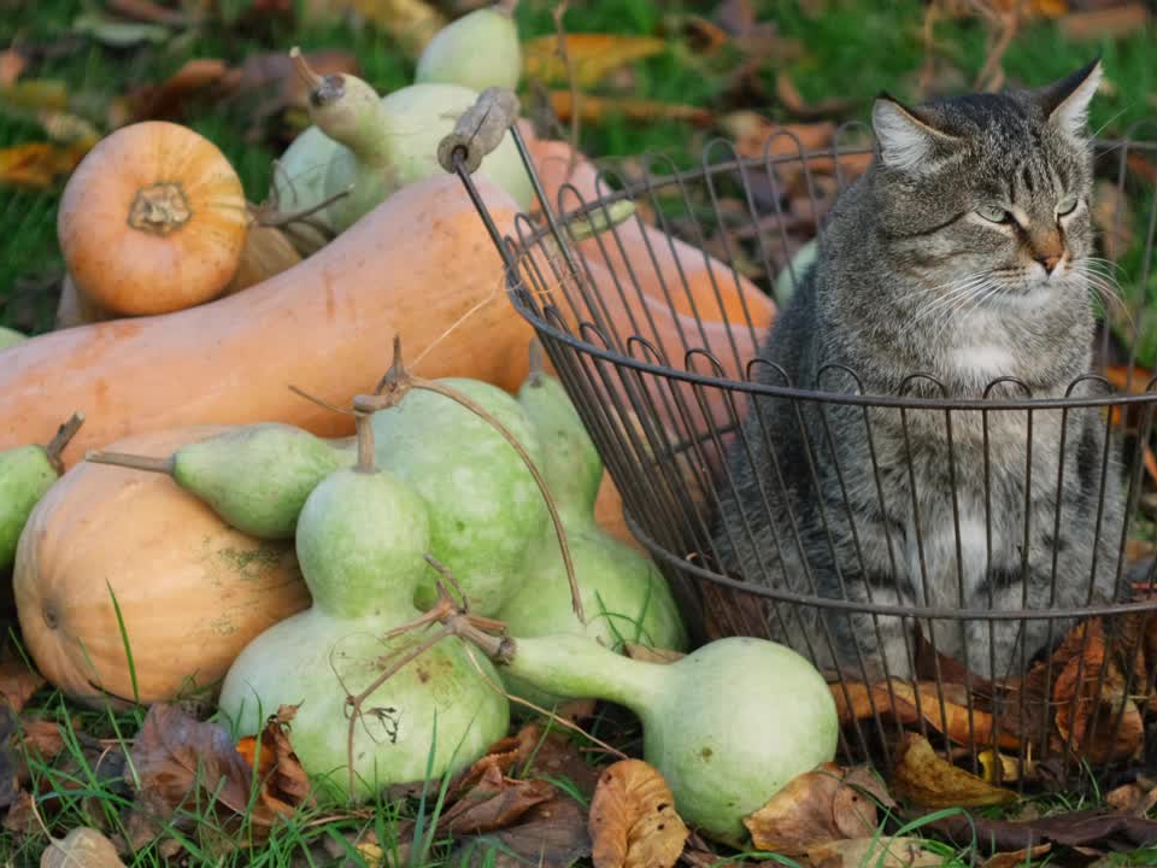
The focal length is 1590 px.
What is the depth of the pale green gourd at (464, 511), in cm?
250.8
